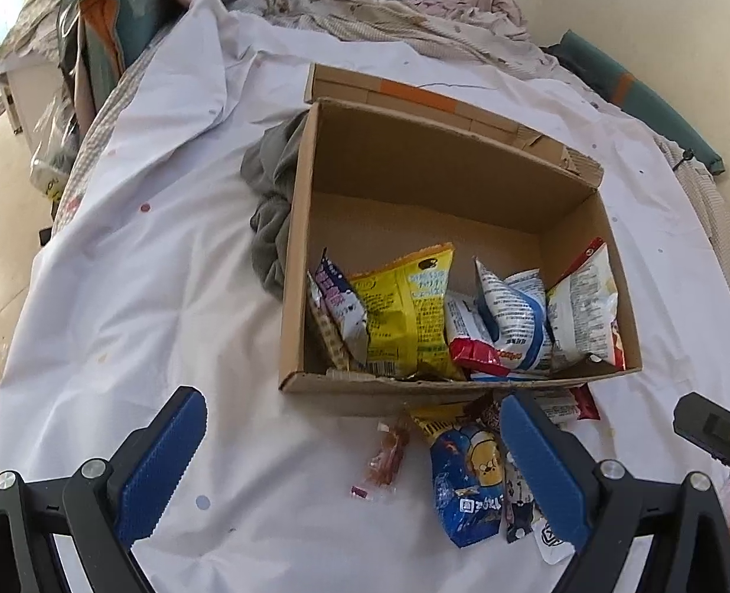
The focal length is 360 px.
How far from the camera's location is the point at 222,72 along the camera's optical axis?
15.80 inches

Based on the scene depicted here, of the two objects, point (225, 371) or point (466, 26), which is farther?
point (466, 26)

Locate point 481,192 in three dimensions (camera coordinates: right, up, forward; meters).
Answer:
(0.108, 0.095, 0.315)

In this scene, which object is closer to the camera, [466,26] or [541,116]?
[541,116]

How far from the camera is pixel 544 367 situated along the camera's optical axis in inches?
11.35

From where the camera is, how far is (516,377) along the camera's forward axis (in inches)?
10.65

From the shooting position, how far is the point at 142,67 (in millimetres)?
338

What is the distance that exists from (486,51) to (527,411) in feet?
3.124

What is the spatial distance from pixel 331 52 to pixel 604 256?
2.076 ft

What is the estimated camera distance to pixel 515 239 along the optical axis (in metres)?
0.368

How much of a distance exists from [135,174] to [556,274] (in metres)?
0.443

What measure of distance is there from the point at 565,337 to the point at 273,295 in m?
0.246

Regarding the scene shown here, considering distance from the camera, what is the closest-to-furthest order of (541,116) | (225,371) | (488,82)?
(225,371) → (541,116) → (488,82)

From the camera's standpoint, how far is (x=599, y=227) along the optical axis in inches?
11.58

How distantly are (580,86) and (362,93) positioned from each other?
97.3cm

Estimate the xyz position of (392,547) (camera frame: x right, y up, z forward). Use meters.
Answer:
(0.020, -0.168, 0.201)

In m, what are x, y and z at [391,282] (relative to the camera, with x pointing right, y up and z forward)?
(0.019, 0.010, 0.251)

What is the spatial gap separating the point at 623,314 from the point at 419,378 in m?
0.194

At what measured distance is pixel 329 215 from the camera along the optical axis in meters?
0.307

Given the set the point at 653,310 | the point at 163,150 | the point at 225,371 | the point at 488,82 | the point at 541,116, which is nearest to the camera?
the point at 225,371

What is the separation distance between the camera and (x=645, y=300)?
0.383 metres

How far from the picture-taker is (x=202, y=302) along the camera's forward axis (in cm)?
26.8

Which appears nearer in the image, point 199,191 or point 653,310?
point 199,191
